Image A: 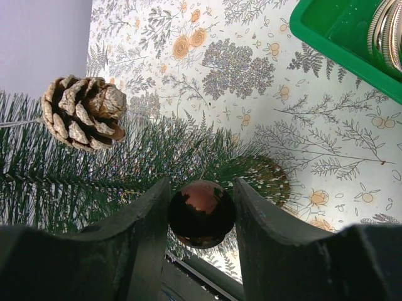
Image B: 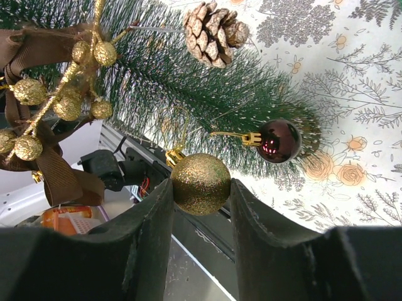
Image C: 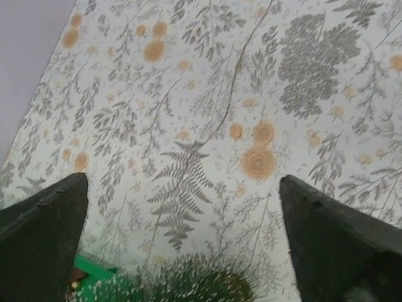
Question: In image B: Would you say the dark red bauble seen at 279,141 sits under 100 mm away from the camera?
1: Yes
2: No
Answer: 2: No

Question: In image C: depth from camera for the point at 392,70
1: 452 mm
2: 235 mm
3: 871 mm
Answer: 1: 452 mm

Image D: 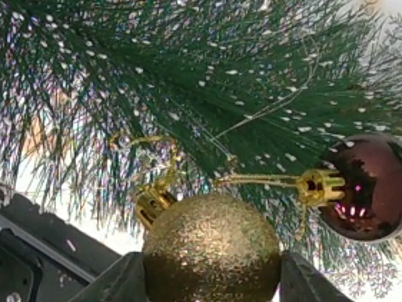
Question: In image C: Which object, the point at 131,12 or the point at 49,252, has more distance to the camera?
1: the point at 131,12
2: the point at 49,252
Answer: 1: the point at 131,12

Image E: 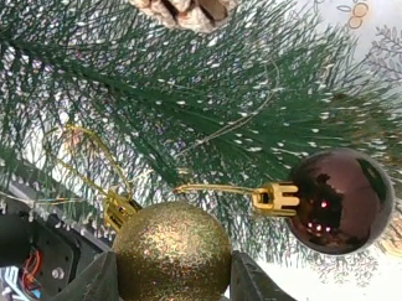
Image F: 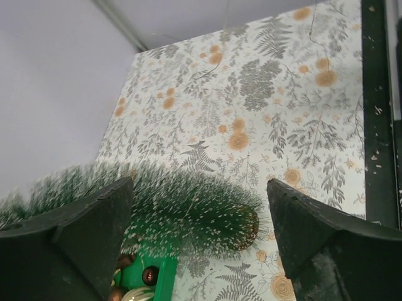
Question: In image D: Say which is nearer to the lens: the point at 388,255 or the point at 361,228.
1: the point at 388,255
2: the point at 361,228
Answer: 2: the point at 361,228

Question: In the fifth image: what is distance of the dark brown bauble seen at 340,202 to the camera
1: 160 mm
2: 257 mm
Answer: 1: 160 mm

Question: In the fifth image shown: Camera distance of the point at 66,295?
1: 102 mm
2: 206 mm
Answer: 1: 102 mm

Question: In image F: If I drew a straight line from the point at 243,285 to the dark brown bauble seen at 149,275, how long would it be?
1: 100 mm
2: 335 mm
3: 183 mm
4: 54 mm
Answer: 3: 183 mm

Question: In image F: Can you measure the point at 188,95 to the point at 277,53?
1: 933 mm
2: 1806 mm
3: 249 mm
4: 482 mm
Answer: 3: 249 mm

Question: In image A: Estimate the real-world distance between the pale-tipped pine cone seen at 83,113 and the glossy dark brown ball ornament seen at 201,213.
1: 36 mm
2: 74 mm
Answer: 2: 74 mm

